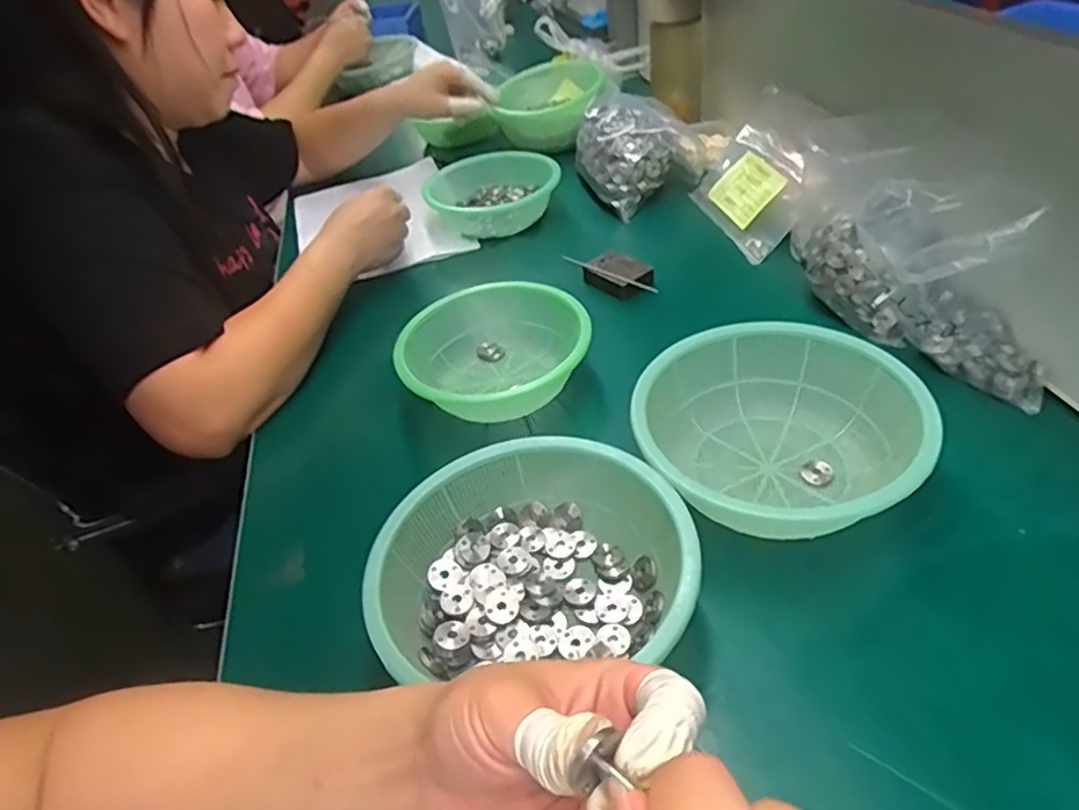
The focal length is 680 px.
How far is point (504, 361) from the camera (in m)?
0.560
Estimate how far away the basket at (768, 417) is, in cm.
47.3
